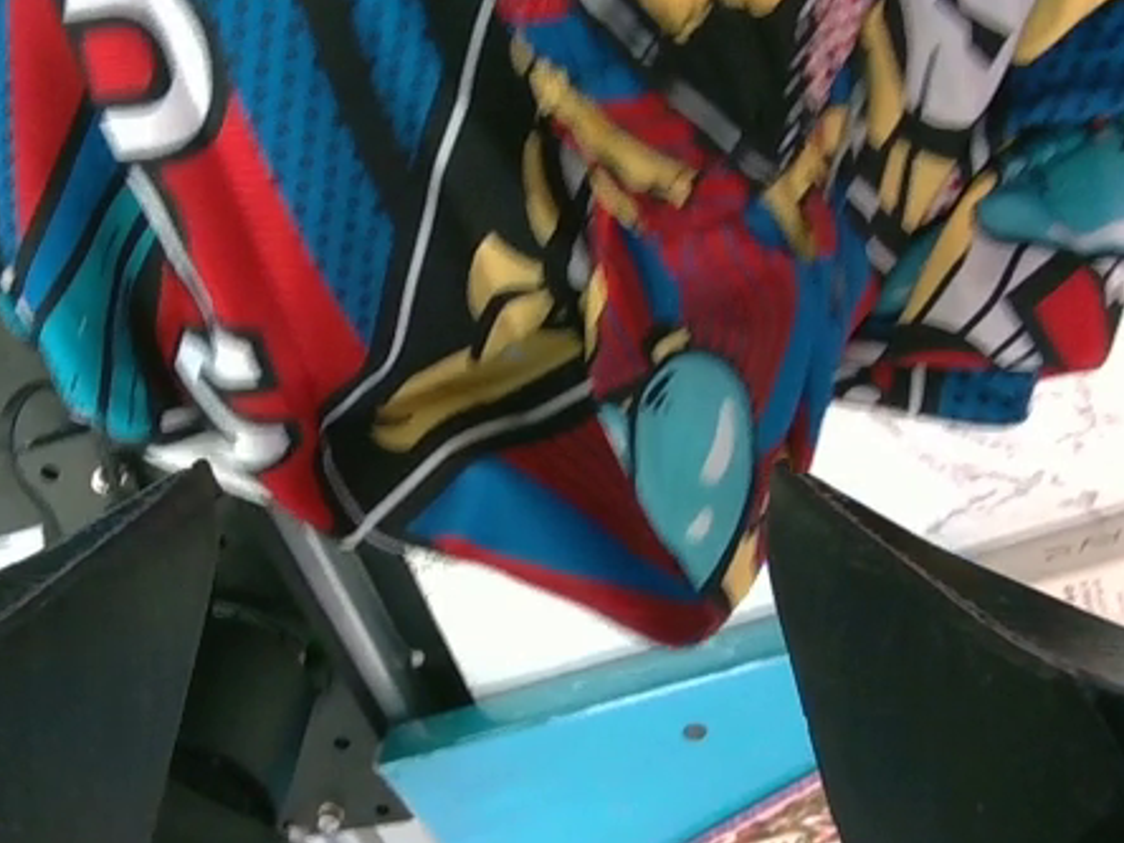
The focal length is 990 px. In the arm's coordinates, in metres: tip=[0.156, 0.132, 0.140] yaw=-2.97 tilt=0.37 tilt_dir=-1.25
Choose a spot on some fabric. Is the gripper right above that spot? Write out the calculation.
Fabric: pixel (497, 231)
Where the gripper would land: (502, 370)
Gap right in the picture ~ 0.000 m
Gap up in the picture ~ 0.028 m
Picture right, in the arm's axes = (cos(yaw), sin(yaw)) = (cos(-2.97), sin(-2.97)) = (-0.985, -0.171)
Picture up, in the arm's axes = (-sin(yaw), cos(yaw)) = (0.171, -0.985)
Move = gap right * picture right + gap up * picture up = 0.000 * (-0.985, -0.171) + 0.028 * (0.171, -0.985) = (0.005, -0.028) m
Target = tip + move = (0.156, 0.132) + (0.005, -0.028) = (0.161, 0.104) m
Length of the move = sqrt(0.005**2 + (-0.028)**2) = 0.028 m
Lined up (within 0.02 m)? 0.028 >= 0.02, so no
